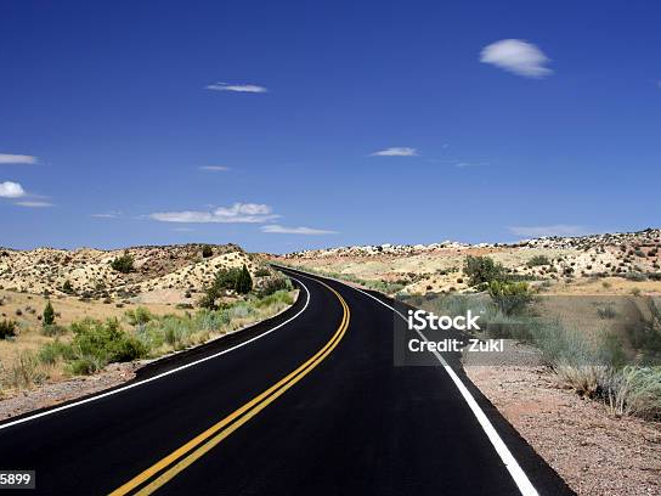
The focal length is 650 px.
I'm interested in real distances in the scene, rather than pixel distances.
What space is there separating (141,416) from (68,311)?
38.9 meters

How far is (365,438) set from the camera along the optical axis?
869cm

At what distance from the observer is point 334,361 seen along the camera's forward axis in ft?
56.2

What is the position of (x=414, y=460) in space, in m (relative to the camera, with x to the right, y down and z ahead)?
(0.98, 2.47, 7.58)

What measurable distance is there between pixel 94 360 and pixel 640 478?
13642mm

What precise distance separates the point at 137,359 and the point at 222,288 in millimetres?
48225

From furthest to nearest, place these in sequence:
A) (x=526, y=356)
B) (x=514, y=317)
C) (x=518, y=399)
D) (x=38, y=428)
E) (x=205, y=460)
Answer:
(x=514, y=317), (x=526, y=356), (x=518, y=399), (x=38, y=428), (x=205, y=460)

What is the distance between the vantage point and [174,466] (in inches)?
288

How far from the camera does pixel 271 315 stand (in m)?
35.8

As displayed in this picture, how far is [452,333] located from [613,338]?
35.8 ft

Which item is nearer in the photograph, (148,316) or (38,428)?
(38,428)

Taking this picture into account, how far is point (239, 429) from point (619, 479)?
4.88 m

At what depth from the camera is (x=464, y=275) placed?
68.4 metres

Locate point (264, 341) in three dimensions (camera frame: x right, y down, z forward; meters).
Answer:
(-2.35, 3.30, 23.06)

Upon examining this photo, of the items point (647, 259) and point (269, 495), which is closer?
point (269, 495)

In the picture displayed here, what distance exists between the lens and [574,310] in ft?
116

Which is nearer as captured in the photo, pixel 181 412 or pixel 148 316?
pixel 181 412

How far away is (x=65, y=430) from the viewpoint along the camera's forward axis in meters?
9.33

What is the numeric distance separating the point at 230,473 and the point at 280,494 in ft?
2.92

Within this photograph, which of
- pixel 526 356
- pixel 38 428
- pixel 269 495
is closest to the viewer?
pixel 269 495

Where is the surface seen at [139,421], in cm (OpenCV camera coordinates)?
(-292, 265, 994)

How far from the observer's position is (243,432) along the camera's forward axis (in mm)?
9017

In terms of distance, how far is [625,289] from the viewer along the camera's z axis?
44.8m
